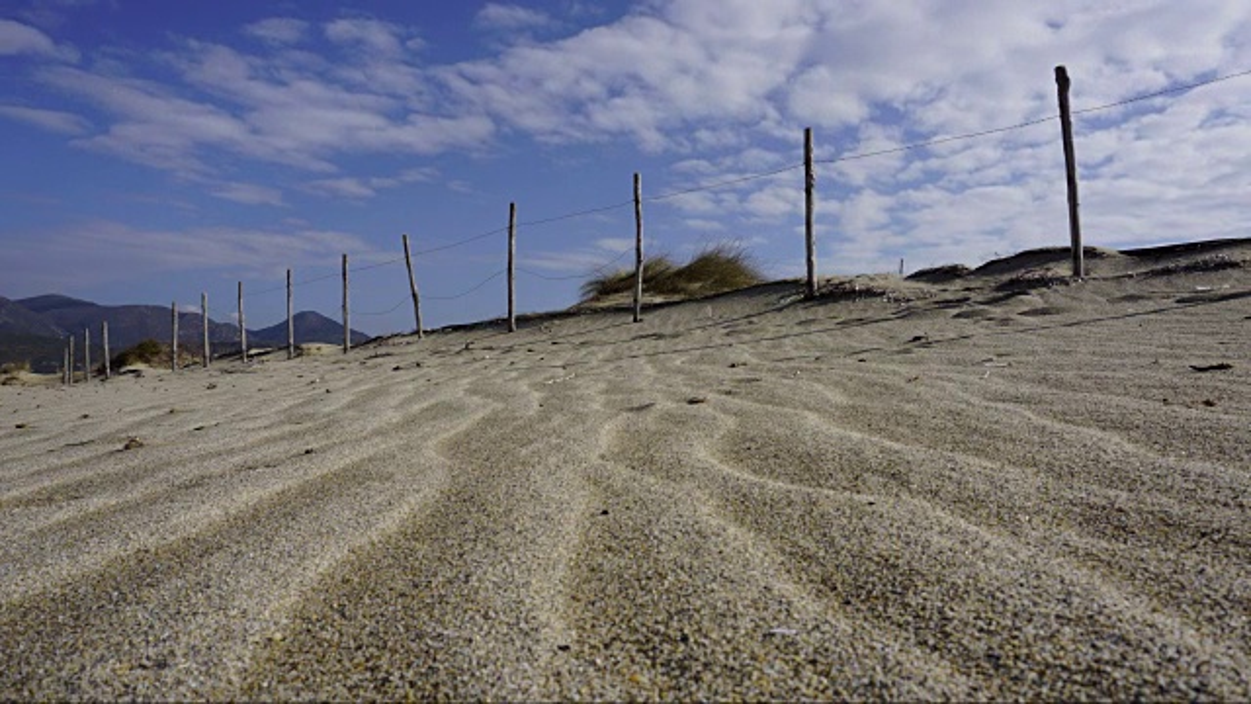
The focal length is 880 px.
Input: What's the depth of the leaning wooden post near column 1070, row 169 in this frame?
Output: Roughly 181.0 in.
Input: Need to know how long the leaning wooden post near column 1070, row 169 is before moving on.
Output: Roughly 43.7 in.
